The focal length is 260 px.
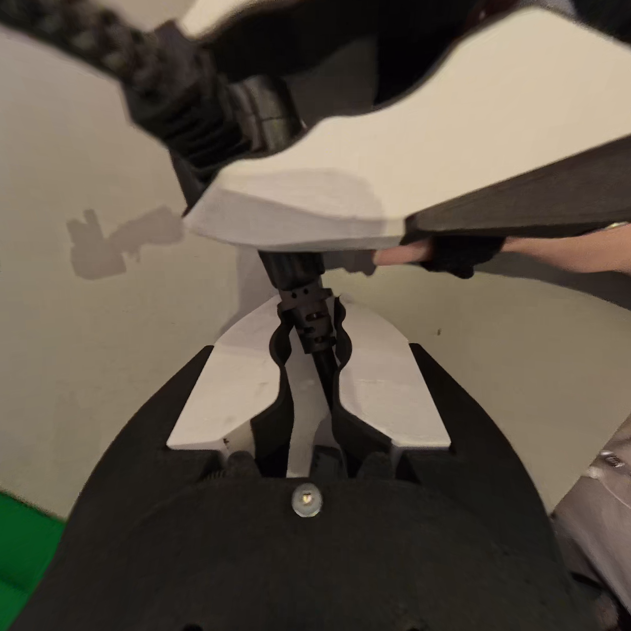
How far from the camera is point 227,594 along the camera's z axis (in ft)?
0.130

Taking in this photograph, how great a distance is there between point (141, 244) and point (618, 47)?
230 mm

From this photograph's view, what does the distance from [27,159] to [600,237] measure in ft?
1.075

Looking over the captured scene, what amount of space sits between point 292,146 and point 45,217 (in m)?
0.236

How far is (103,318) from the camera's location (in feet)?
0.682

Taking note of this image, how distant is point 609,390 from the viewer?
203 mm

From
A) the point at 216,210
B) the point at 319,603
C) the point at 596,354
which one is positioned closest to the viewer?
the point at 319,603

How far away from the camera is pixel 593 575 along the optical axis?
1.120 ft

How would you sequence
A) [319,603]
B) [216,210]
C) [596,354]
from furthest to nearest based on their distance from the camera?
[596,354] > [216,210] > [319,603]

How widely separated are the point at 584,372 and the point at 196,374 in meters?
0.269

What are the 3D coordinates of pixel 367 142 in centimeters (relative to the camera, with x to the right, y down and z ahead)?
(1.0, -3.3, 5.0)

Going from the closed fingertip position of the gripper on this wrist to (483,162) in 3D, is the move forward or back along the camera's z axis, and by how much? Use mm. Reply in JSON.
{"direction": "back", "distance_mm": 98}

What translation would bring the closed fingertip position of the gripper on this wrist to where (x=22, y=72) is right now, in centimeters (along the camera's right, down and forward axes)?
(-18.6, -14.6, 2.4)

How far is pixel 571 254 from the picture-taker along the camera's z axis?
0.365 ft

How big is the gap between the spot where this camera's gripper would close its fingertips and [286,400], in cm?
7.6

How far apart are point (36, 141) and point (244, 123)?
8.77 inches

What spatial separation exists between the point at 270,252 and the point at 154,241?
138mm

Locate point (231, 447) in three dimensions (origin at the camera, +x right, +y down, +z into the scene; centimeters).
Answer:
(-2.0, 3.2, 6.4)

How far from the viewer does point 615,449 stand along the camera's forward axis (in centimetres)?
22.4

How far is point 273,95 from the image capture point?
0.202 ft

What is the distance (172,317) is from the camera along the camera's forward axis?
0.206 metres

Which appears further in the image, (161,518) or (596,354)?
(596,354)

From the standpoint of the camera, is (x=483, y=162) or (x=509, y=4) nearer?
(x=483, y=162)

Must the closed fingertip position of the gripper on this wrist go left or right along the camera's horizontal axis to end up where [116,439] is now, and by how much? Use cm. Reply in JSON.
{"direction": "left", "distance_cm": 4.8}

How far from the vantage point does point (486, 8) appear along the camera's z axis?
7.2cm

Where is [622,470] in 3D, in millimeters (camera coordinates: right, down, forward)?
(259, 131, 223)

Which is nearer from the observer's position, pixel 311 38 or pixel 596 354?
pixel 311 38
